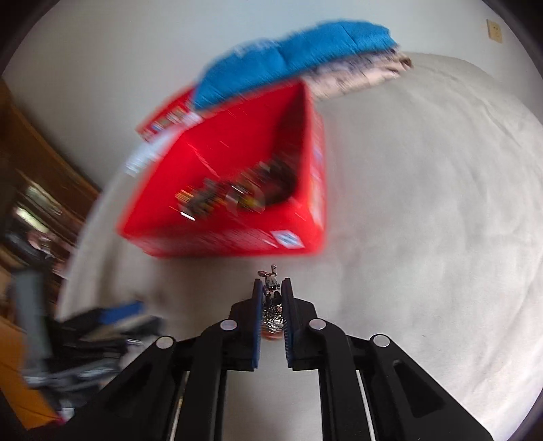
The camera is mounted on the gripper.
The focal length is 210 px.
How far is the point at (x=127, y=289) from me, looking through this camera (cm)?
26.2 centimetres.

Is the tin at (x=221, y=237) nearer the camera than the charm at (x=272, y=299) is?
No.

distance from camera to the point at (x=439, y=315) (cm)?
10.7 centimetres.

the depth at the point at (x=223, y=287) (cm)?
19.7 centimetres.

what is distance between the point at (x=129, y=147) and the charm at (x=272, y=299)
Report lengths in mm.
1215 millimetres.

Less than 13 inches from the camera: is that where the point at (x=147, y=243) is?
Yes.

